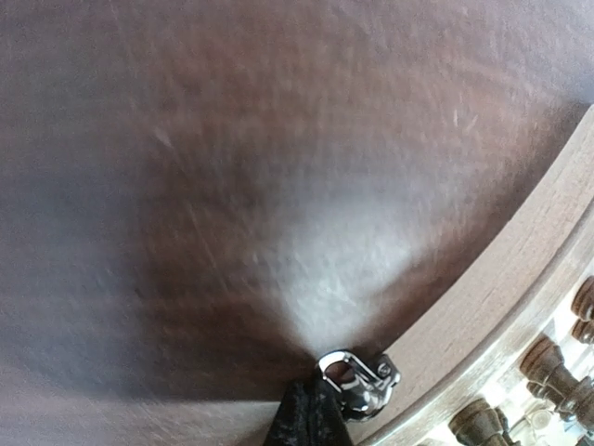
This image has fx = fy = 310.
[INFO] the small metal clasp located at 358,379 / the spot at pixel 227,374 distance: 3.9 cm
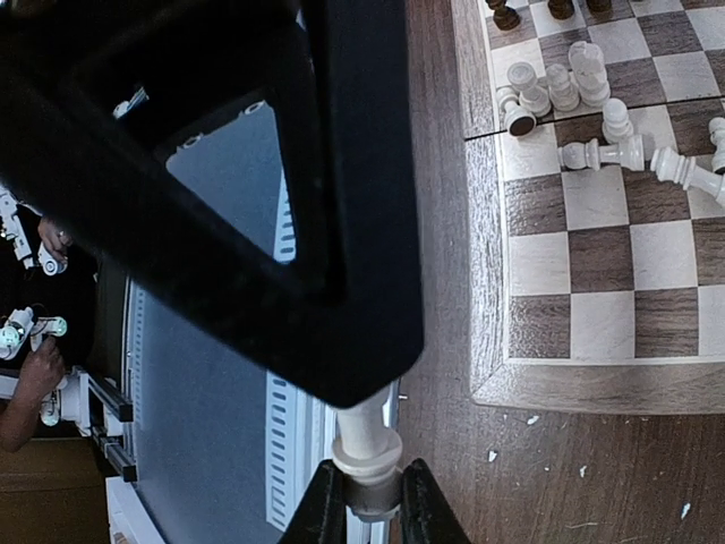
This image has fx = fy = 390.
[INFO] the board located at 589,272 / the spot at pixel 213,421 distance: 37.2 cm
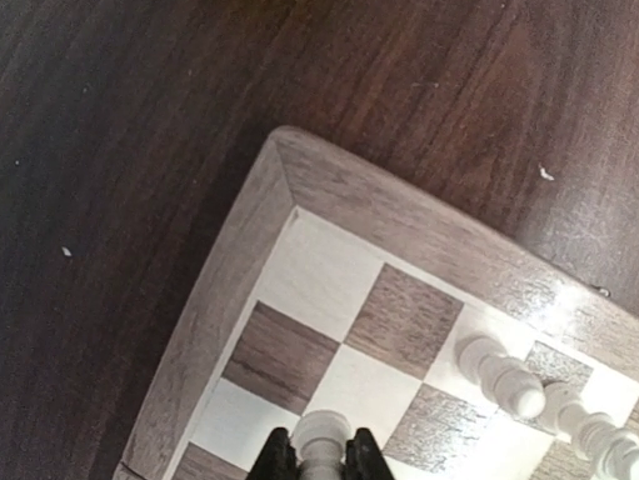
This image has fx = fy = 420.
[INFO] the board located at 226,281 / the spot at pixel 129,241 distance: 5.7 cm
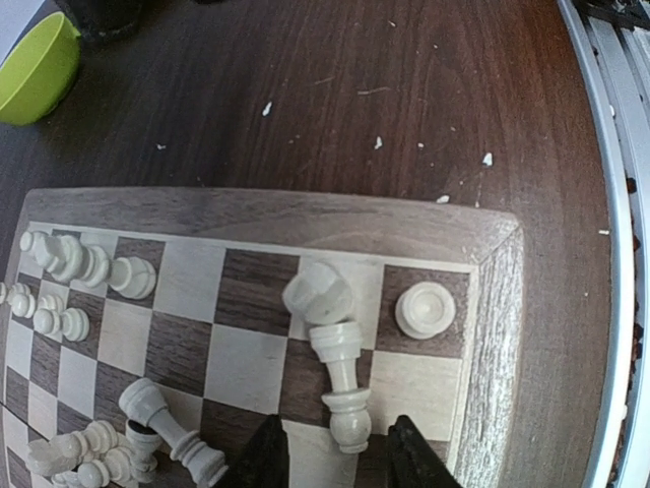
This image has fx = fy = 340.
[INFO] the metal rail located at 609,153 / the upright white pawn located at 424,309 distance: 15.1 cm
